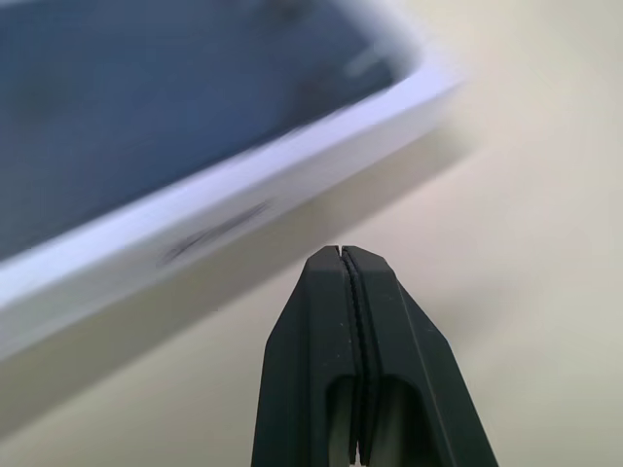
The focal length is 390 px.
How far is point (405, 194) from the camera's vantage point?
0.426 ft

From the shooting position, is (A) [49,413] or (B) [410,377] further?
(A) [49,413]

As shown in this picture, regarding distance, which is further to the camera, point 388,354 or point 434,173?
point 434,173

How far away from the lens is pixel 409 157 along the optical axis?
13.4 centimetres

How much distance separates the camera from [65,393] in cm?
9.6

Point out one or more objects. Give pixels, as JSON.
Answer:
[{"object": "lid", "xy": [146, 97]}]

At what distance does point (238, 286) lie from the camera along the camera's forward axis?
10.4 centimetres

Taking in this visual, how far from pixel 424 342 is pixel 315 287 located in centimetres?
2.2

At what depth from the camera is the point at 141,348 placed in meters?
0.099

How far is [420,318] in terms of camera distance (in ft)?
0.227

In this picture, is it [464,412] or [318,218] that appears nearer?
[464,412]

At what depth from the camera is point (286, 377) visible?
0.061 meters

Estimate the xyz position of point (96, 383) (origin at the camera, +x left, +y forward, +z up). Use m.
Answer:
(0.053, 0.097, -0.038)

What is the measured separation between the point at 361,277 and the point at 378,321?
0.011 m

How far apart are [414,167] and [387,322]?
81mm

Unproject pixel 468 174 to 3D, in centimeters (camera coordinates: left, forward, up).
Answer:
(-5.7, 13.5, 2.1)

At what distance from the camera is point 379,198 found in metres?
0.128

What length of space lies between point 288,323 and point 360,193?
6.8 centimetres
